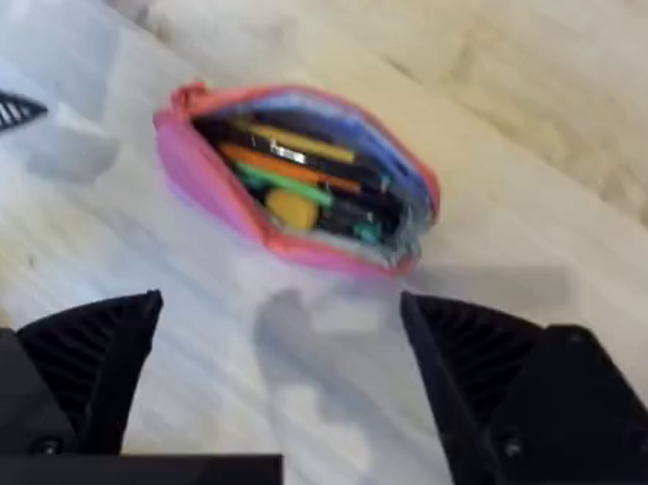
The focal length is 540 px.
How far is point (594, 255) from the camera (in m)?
0.414
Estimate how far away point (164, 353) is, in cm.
46.1
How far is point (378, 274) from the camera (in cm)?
36.2
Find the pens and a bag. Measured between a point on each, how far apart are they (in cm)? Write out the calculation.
Pens: at (292, 167), depth ≈ 40.3 cm
Bag: at (239, 220), depth ≈ 37.6 cm
Offset across the image ≈ 5.6 cm
Depth offset = 40.3 - 37.6 = 2.7 cm
Total distance = √(offset across the image² + depth offset²) = √(5.6² + 2.7²) = 6.2 cm
